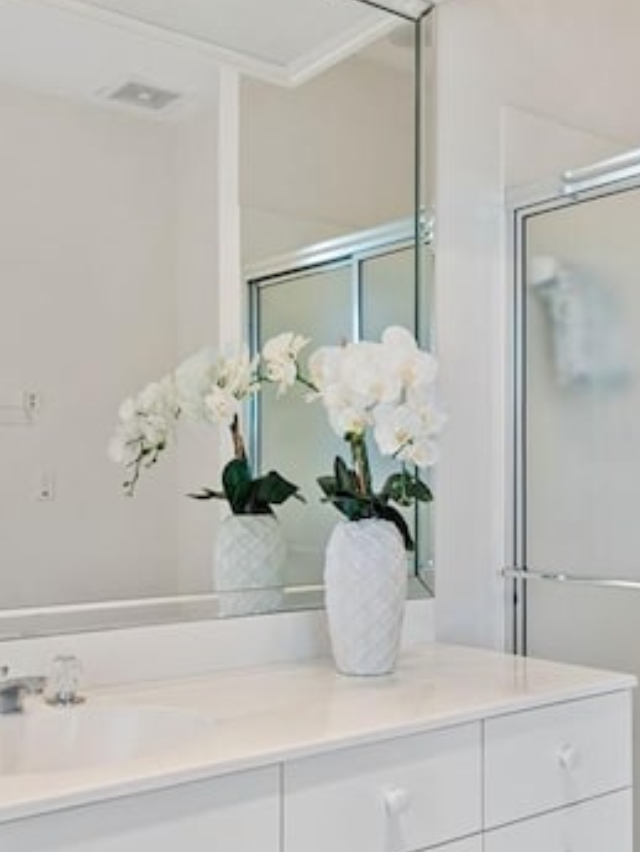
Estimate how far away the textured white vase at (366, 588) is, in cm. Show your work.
Edges: (366, 519), (366, 676)
True size ≈ 27.7 cm
Size in the image = 676 - 519 = 157 px
Focal length ≈ 970 px
Depth = focal length · true size / size in the image = 970 · 27.7 / 157 = 171.1 cm
